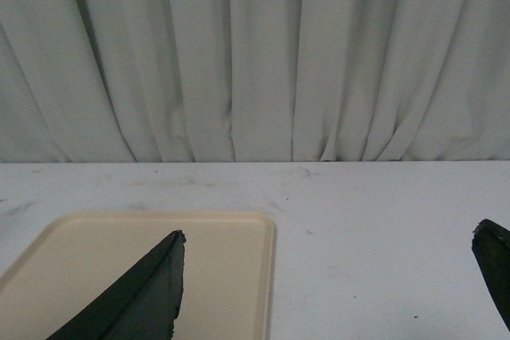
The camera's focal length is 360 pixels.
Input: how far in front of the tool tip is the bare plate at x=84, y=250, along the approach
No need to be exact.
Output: Roughly 25 cm.
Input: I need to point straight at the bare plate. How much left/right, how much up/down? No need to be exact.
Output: That's 26 cm to the left and 26 cm down.
